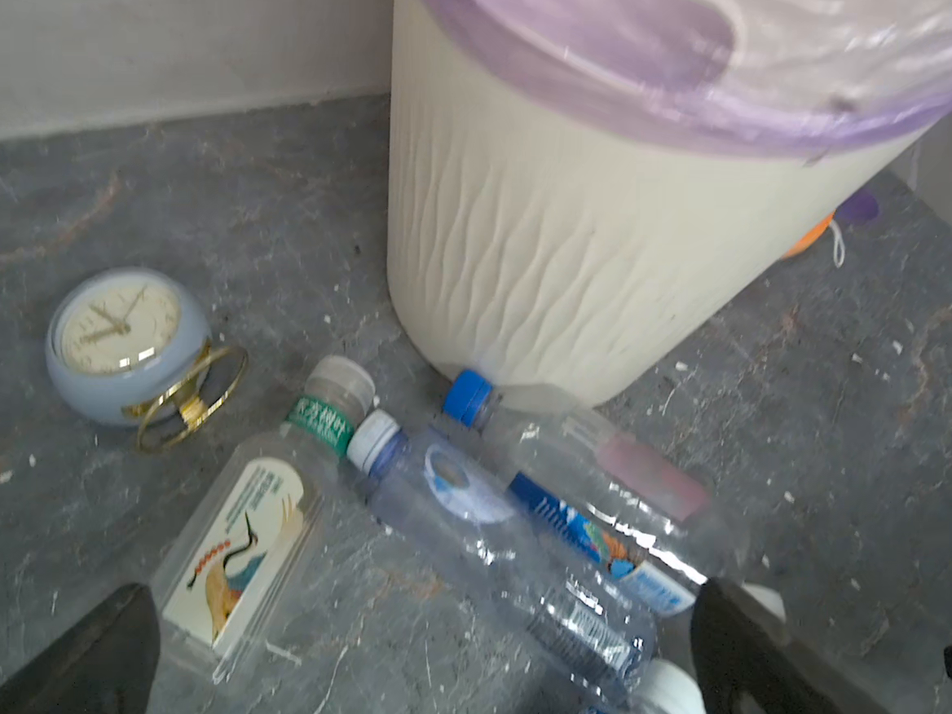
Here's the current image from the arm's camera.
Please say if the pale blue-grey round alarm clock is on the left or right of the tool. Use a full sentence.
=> To grasp the pale blue-grey round alarm clock, the jaws have to slide left.
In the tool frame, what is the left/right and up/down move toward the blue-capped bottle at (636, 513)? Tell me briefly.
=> Go 11.3 cm right and 13.4 cm down.
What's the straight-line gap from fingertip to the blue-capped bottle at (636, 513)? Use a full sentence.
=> The gap between the jaw tips and the blue-capped bottle at (636, 513) is about 23.2 cm.
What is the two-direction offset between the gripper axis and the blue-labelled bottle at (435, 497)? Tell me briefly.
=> Move the gripper 0.7 cm right and 12.5 cm down.
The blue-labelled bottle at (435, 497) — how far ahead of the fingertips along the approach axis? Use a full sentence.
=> Counting only the direction the gripper points, the blue-labelled bottle at (435, 497) is ahead of the jaw tips by 15.4 cm.
